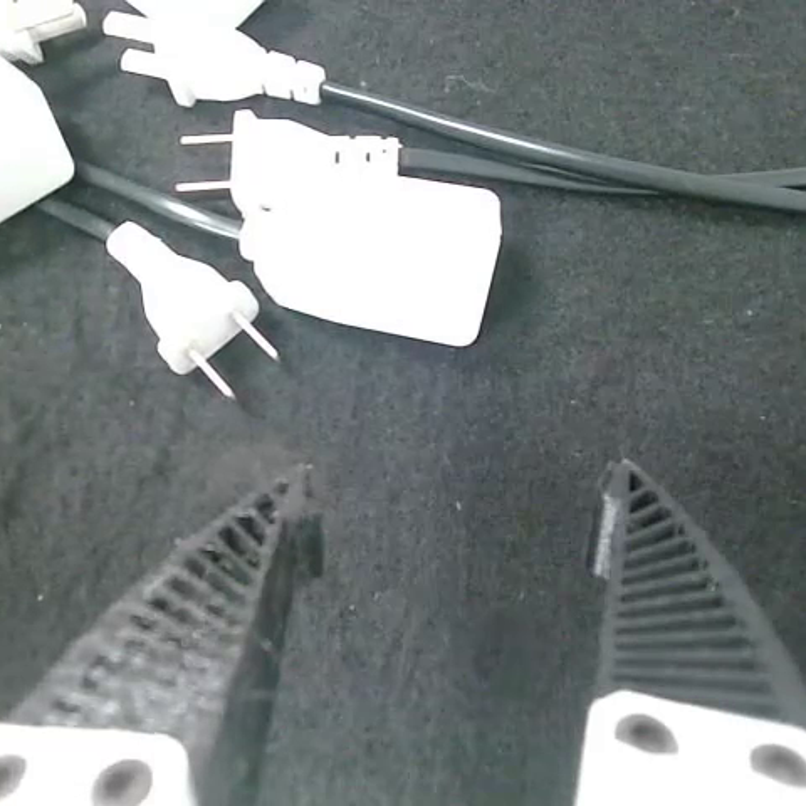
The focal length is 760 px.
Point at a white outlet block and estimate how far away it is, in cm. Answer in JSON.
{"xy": [382, 252], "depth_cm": 16.3}
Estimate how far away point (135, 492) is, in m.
0.172
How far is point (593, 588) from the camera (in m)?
0.156
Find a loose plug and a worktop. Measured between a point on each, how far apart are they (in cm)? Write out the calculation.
Loose plug: pixel (182, 309), depth ≈ 17.2 cm
Worktop: pixel (732, 371), depth ≈ 16.4 cm
Gap across the image ≈ 12.1 cm
Depth gap = 17.2 - 16.4 = 0.8 cm
Total distance = √(gap across the image² + depth gap²) = √(12.1² + 0.8²) = 12.1 cm
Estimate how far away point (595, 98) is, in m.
0.186
